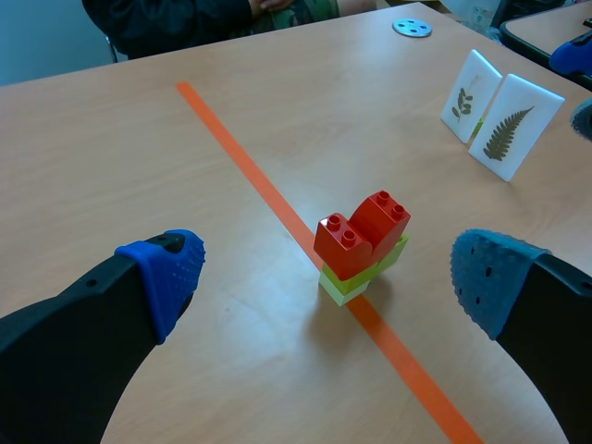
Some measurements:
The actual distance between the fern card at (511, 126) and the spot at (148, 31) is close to 66 centimetres.
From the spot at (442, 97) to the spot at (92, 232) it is 49 centimetres.
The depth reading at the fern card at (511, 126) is 41 centimetres.
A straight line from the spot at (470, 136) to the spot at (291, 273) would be 31 centimetres long.
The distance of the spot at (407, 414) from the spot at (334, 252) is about 13 centimetres.
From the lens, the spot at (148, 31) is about 69 centimetres away.
